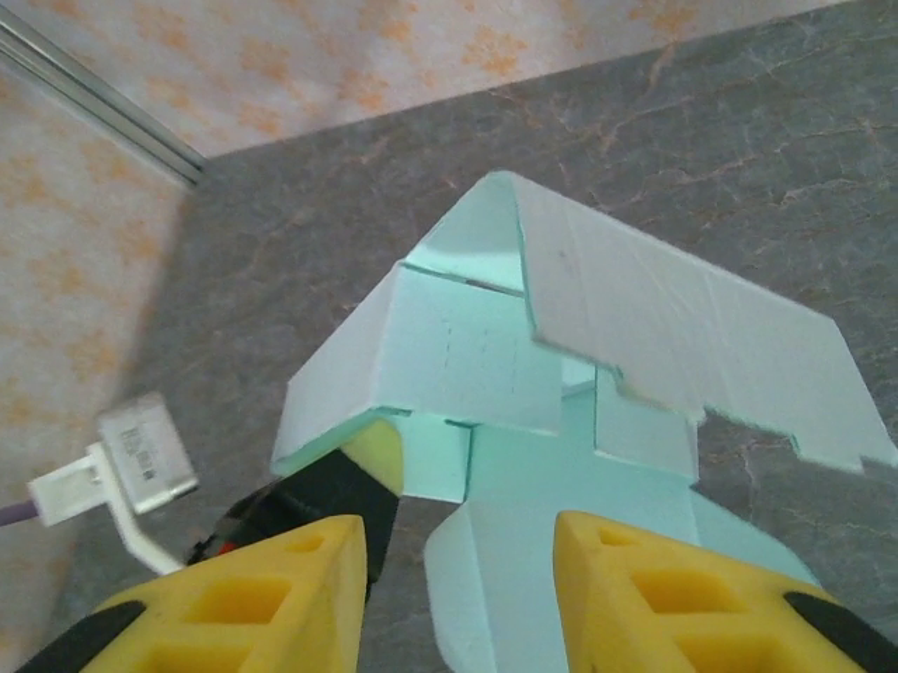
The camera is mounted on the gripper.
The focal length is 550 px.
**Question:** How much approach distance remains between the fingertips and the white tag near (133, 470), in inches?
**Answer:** 3.4 inches

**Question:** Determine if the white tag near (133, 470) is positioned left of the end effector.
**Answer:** Yep

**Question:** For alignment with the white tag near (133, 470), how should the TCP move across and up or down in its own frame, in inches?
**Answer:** Left 4.6 inches / down 2.3 inches

